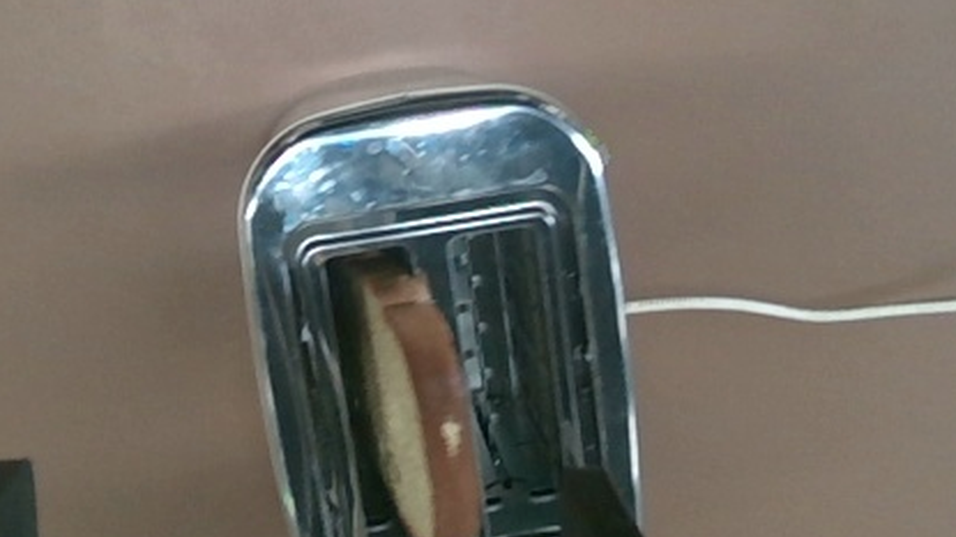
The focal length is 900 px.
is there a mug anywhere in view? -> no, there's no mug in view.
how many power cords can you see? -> just one
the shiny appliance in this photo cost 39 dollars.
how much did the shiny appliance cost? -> it cost 39 dollars.
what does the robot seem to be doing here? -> it looks like it's putting a slice of bread into a toaster or taking it out.
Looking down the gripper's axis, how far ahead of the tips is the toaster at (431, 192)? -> 20.0 cm
